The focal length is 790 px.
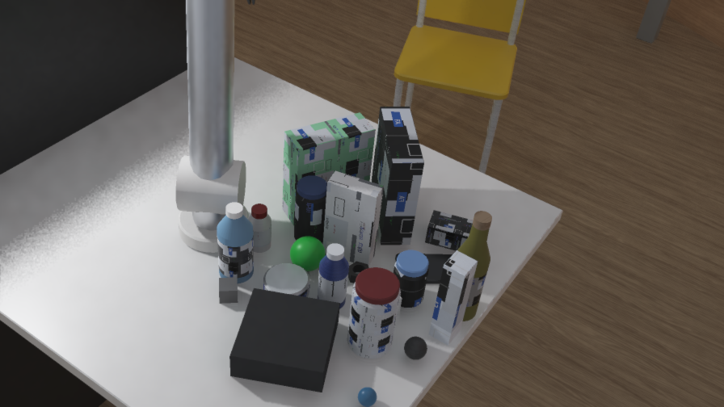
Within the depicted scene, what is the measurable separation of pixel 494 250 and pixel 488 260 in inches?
9.23

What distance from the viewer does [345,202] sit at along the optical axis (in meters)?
1.432

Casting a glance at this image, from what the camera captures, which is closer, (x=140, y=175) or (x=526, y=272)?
(x=140, y=175)

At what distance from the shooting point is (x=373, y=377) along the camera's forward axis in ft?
4.344

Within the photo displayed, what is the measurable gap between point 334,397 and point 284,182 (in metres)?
0.466

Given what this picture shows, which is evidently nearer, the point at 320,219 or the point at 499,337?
the point at 320,219

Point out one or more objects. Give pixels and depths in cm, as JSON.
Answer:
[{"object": "block", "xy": [228, 290], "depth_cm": 140.0}, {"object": "jar", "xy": [411, 277], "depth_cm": 139.2}, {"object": "ball", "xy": [415, 348], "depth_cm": 133.3}]

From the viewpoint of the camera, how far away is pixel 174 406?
125.0cm

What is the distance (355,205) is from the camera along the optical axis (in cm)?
142.7

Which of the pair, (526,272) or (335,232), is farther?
(526,272)

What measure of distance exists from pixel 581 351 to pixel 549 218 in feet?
3.629

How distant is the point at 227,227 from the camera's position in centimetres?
138.1

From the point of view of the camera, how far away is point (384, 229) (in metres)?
1.537

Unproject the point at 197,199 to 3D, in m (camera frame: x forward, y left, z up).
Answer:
(1.442, 0.302, 0.007)

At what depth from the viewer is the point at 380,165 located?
1.564 metres

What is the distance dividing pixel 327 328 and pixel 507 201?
571 mm

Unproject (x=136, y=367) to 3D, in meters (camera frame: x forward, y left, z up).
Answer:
(1.300, 0.374, -0.271)

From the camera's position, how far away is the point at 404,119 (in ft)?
5.029
